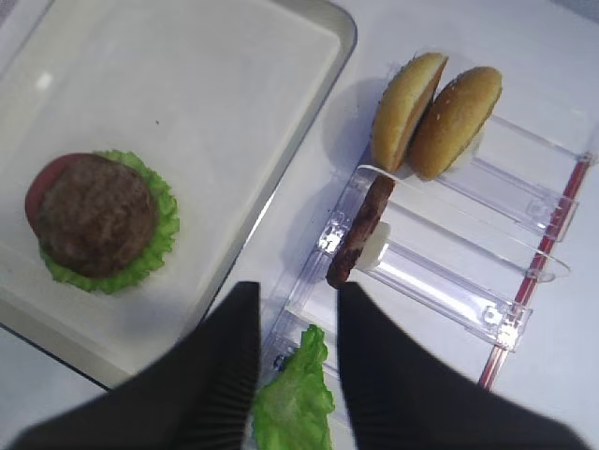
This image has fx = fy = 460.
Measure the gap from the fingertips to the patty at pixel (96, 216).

28.2 cm

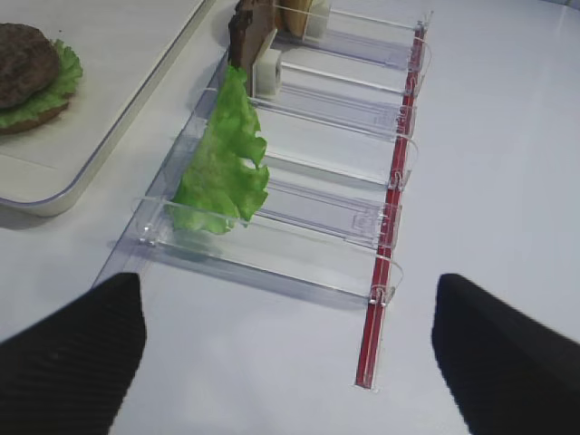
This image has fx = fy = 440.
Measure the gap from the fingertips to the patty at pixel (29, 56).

34.3 cm

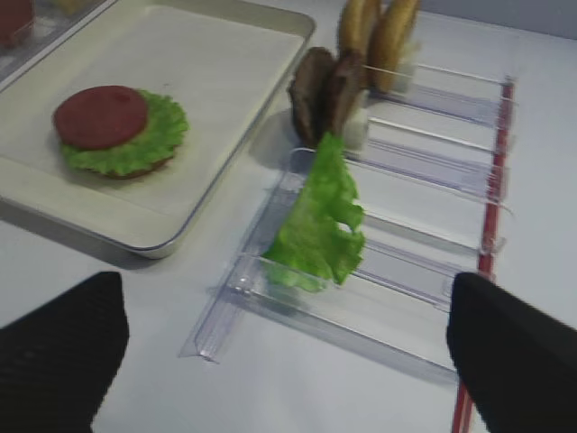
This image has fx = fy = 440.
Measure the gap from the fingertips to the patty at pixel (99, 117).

35.0 cm

